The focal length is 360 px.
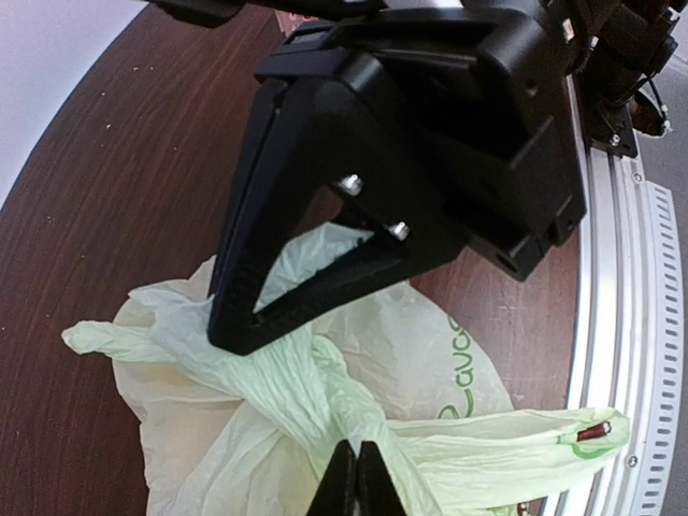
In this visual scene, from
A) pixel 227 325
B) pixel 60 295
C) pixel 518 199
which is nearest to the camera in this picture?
pixel 518 199

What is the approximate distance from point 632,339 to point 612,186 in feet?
0.498

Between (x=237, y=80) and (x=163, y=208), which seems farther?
(x=237, y=80)

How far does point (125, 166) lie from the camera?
0.336 meters

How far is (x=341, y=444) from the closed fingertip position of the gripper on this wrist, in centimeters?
1.1

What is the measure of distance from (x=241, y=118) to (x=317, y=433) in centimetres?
33.4

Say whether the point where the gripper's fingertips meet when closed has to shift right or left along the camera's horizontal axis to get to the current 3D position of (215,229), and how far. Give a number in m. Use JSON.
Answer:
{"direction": "left", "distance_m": 0.121}

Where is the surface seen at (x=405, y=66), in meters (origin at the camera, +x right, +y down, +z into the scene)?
(0.011, -0.041, 0.065)

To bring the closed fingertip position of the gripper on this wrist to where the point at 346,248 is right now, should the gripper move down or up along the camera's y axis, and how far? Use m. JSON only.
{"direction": "up", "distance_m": 0.059}

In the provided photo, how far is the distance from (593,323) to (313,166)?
280 millimetres

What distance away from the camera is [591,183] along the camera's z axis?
29.4cm

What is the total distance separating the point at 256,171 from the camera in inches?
3.22

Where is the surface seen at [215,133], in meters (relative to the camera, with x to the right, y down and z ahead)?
(-0.142, -0.139, 0.338)

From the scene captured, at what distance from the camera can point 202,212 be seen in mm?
306

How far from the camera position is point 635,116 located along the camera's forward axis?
0.323 m

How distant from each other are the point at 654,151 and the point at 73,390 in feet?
2.167

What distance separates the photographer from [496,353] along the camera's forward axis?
0.821ft

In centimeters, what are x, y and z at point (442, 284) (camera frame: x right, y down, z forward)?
(6.8, 1.2, 27.1)

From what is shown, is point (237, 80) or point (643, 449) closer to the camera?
point (643, 449)

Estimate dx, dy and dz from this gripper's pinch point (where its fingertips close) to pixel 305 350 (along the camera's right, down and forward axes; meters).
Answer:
(-0.016, -0.027, 0.018)

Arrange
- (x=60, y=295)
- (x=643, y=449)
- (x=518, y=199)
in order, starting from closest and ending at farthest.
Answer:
(x=518, y=199) → (x=643, y=449) → (x=60, y=295)

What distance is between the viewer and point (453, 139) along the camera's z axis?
0.228ft

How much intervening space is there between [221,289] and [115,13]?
710 mm

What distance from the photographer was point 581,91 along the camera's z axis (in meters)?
0.317

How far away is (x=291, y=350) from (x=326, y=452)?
0.111 ft

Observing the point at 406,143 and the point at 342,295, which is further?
the point at 342,295

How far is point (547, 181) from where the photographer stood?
0.067 metres
